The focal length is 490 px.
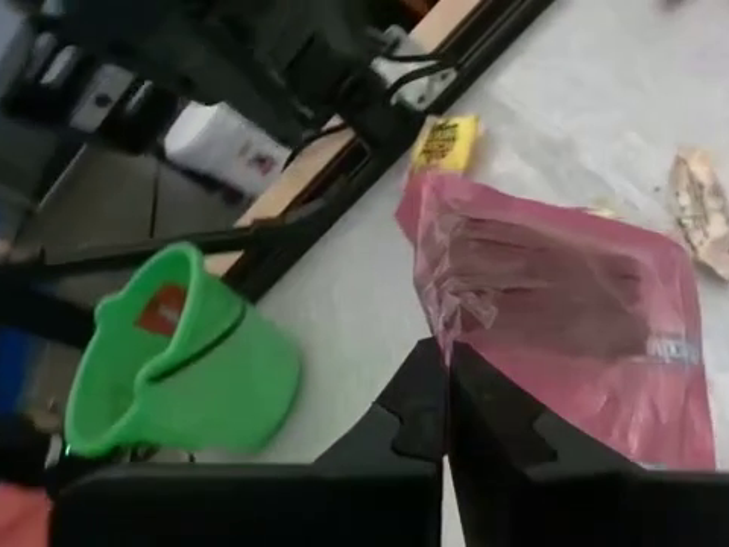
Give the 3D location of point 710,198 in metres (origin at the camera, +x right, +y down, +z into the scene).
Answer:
(0.185, -0.040, 0.249)

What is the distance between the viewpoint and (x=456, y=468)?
9.0 cm

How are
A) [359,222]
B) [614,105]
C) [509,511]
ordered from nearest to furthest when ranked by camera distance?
[509,511] < [614,105] < [359,222]

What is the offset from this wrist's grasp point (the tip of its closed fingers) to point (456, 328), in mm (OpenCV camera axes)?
(2, -7, 0)

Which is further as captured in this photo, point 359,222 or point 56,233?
point 56,233

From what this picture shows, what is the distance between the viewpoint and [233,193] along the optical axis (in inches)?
97.57

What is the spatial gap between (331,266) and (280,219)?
2.97 inches

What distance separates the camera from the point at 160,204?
12.352 feet

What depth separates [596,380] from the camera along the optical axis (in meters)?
0.119

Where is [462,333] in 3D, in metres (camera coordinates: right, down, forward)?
(0.023, 0.014, 0.111)

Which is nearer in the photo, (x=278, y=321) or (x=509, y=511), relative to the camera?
(x=509, y=511)

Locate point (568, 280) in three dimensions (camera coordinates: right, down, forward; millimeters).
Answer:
(53, 2, 123)

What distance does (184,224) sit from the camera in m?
3.193

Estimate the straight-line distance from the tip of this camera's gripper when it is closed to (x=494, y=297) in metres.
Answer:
0.020

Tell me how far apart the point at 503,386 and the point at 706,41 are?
35.3 centimetres

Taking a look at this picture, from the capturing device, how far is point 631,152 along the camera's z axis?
0.313 m

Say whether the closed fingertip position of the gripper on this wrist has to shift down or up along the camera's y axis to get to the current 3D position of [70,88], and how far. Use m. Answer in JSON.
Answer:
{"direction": "up", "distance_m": 0.085}

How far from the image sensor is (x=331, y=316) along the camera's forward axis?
454mm

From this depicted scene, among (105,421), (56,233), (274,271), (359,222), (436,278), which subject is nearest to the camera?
(436,278)

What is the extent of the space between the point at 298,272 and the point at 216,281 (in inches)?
6.11

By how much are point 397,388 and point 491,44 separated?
460mm

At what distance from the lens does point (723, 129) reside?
275mm

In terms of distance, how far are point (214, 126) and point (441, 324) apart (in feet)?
7.094

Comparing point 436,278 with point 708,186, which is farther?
point 708,186

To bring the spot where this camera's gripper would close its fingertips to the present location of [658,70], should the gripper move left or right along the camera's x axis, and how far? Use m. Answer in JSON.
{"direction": "right", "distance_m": 0.186}

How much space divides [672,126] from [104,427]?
1.522ft

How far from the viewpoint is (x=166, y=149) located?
2.206 metres
